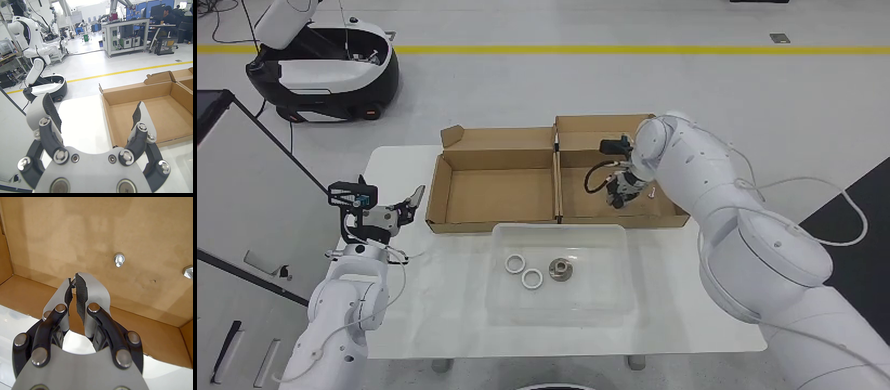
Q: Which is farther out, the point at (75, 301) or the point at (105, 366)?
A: point at (75, 301)
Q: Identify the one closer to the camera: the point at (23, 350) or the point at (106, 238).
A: point at (23, 350)
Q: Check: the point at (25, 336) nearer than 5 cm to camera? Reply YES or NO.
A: NO.
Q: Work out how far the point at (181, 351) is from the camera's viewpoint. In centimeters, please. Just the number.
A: 17.1
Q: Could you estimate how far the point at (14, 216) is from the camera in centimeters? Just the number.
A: 11.7
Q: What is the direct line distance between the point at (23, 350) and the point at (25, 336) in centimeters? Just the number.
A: 0.9
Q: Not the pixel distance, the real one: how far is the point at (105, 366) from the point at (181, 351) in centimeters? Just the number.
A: 16.7
